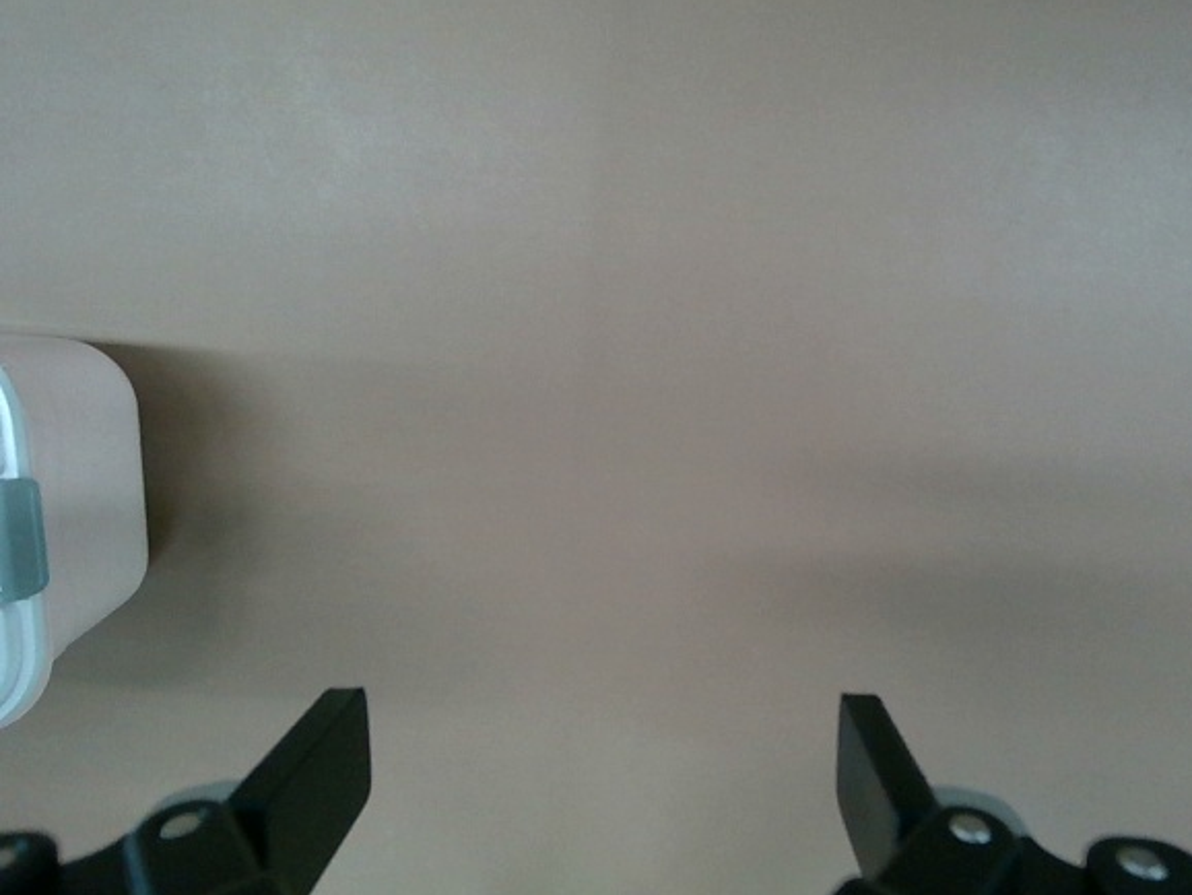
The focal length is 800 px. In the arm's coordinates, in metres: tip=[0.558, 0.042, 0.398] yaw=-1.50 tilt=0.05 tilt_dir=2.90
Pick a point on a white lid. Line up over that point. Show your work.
White lid: pixel (25, 642)
Where the gripper would land: (652, 416)
Offset right in the picture ≈ -0.344 m
Offset up in the picture ≈ -0.101 m
Picture right, in the arm's axes = (cos(yaw), sin(yaw)) = (cos(-1.50), sin(-1.50)) = (0.071, -0.997)
Picture up, in the arm's axes = (-sin(yaw), cos(yaw)) = (0.997, 0.071)
Move = offset right × picture right + offset up × picture up = -0.344 × (0.071, -0.997) + (-0.101) × (0.997, 0.071) = (-0.125, 0.336) m
Target = tip + move = (0.558, 0.042) + (-0.125, 0.336) = (0.433, 0.378) m
Distance to move = √((-0.125)² + 0.336²) = 0.358 m
Already lined up (within 0.02 m)? 0.358 ≥ 0.02, so no
